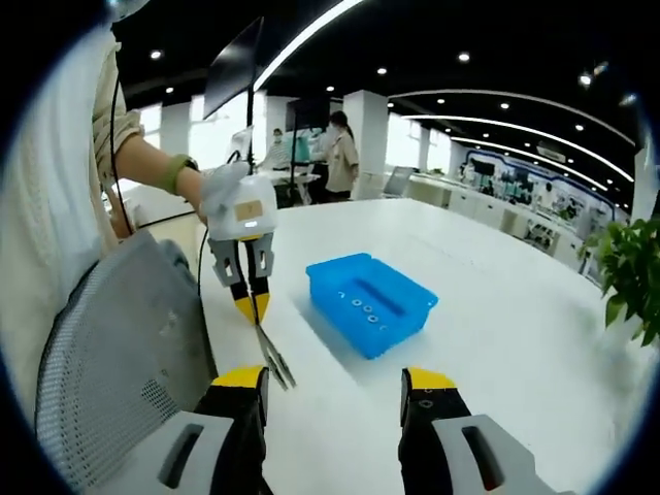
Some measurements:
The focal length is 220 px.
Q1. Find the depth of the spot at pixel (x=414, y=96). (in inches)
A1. Estimated at 130.4 in.

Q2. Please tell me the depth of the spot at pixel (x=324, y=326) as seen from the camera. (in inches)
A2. Somewhere near 11.6 in.

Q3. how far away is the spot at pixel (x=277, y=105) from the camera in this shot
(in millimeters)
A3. The spot at pixel (x=277, y=105) sits about 3460 mm away.

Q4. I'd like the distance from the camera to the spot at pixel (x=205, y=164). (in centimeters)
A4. About 329.3 cm from the camera.

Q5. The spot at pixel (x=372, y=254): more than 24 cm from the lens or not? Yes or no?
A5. Yes

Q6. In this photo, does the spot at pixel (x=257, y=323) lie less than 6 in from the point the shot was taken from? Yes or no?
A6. No

